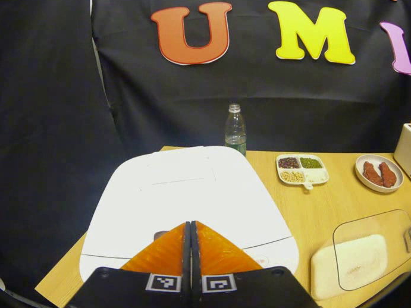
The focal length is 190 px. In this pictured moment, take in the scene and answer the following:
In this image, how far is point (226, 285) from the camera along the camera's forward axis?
66mm

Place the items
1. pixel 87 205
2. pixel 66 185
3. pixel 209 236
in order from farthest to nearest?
1. pixel 87 205
2. pixel 66 185
3. pixel 209 236

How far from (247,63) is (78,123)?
0.724 metres

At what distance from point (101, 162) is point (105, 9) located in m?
0.841

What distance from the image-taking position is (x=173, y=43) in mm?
613

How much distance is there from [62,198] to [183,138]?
63.4 centimetres

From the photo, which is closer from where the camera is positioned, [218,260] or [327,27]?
[218,260]

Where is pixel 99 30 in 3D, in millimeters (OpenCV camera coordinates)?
(-491, -642, 597)

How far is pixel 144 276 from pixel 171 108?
29.55 inches

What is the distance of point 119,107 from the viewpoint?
0.794m

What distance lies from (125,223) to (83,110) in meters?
0.690

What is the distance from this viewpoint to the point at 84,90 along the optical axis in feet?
2.087

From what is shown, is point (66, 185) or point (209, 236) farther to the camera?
point (66, 185)

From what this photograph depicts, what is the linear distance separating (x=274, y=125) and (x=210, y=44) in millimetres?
431

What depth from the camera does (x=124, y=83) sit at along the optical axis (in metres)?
0.736

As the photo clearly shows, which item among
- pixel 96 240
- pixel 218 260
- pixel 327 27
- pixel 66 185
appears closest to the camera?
pixel 218 260

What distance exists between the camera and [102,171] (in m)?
0.789

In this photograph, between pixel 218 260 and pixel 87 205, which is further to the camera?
pixel 87 205

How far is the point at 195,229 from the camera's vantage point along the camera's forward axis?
13.8cm

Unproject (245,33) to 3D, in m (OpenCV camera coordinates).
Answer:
(0.150, -0.491, 0.547)

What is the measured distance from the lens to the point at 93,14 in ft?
1.757

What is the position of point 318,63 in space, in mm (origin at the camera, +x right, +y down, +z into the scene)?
(426, -370, 538)

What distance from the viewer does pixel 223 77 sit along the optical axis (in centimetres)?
65.1
